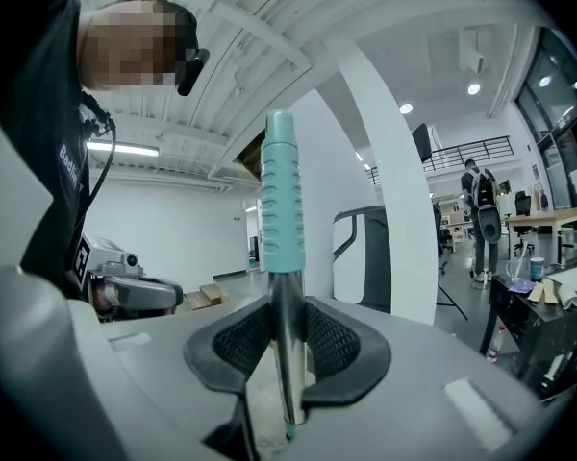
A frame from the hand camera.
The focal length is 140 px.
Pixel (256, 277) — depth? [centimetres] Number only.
344.2

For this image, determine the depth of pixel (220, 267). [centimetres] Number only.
333.4

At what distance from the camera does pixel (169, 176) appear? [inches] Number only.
97.2

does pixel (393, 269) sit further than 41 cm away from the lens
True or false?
true

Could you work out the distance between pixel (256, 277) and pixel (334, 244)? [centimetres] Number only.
265.9

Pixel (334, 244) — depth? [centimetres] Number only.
130.4

